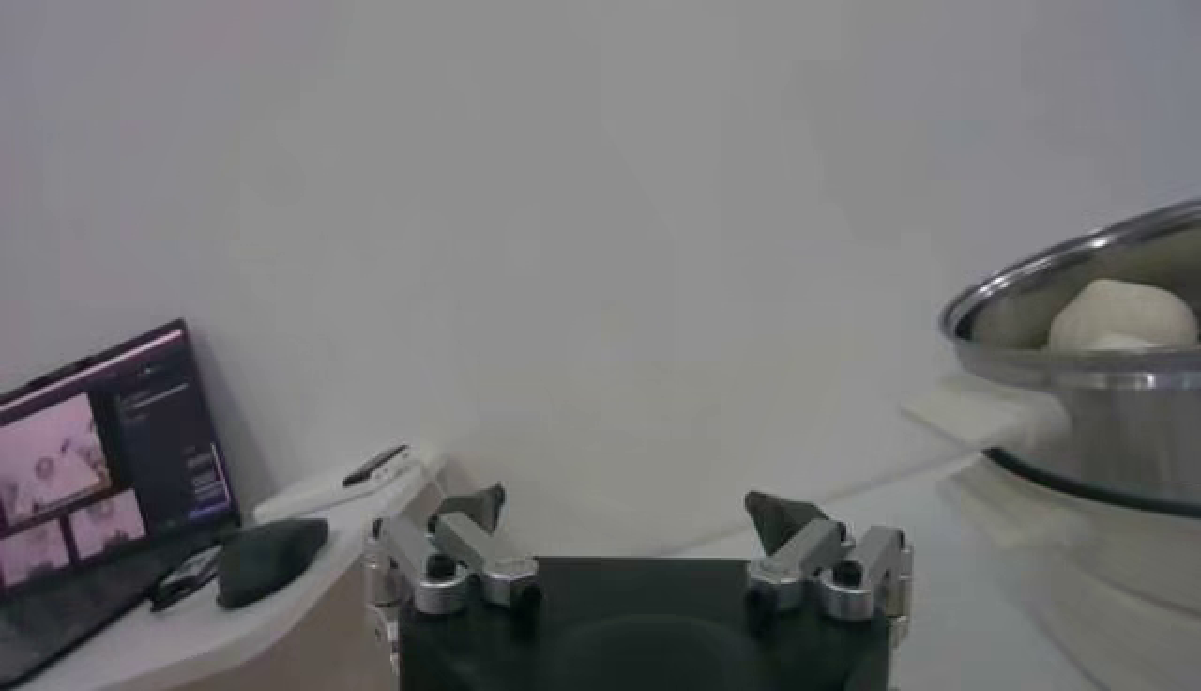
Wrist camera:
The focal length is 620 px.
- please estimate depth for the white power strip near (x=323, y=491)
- 637 mm.
